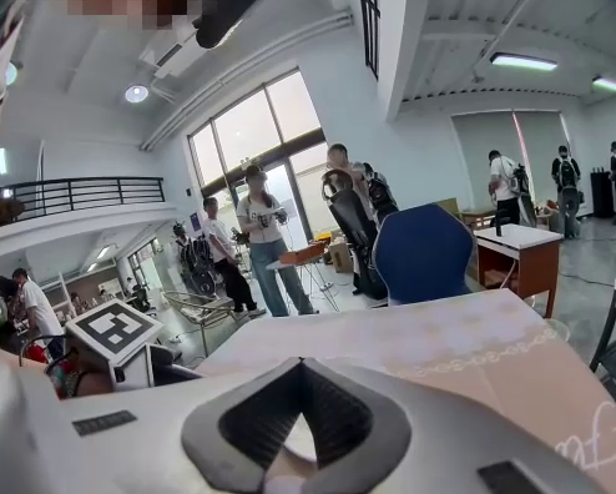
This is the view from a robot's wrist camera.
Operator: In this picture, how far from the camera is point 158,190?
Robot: Somewhere near 4.42 metres.
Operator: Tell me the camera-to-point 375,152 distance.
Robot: The depth is 3.12 metres.
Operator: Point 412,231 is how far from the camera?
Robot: That's 0.79 metres.
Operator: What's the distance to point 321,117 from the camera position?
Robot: 3.29 metres or so.
